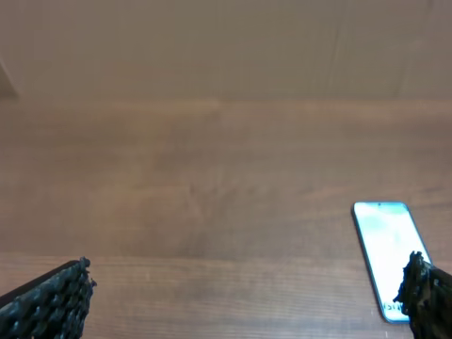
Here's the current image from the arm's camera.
(1) What left-right shift would put the TCP in line with the phone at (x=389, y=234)?
Solution: 19.8 centimeters to the right
(2) How far in front of the tool tip does the phone sit along the approach axis, ignoring sideways offset?
Solution: roughly 24.7 centimeters
